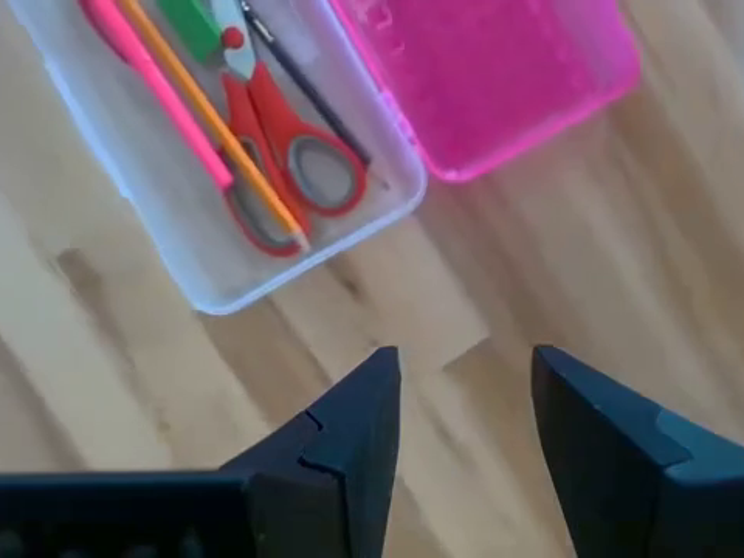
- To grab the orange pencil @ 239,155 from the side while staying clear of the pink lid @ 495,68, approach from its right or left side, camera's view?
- Left
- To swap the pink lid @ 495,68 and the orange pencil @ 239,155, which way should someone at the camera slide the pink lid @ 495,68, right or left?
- Left
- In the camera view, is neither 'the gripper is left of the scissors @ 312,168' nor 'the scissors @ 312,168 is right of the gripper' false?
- No
